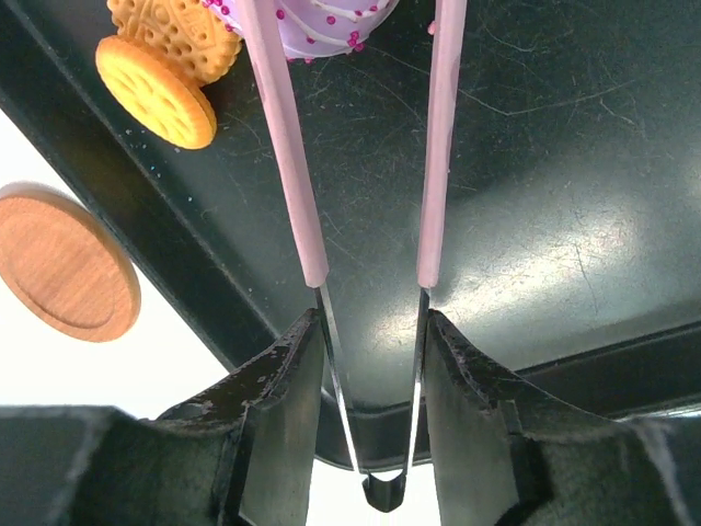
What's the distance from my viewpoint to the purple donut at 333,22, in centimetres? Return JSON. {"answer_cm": 12.7}
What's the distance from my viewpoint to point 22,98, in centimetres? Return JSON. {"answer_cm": 18.9}
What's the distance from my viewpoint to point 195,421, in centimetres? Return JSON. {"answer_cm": 6.6}
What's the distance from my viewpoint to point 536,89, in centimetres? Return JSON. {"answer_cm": 14.2}
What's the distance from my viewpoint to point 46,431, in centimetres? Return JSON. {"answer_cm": 3.4}
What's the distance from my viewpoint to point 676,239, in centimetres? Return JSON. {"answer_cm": 15.0}
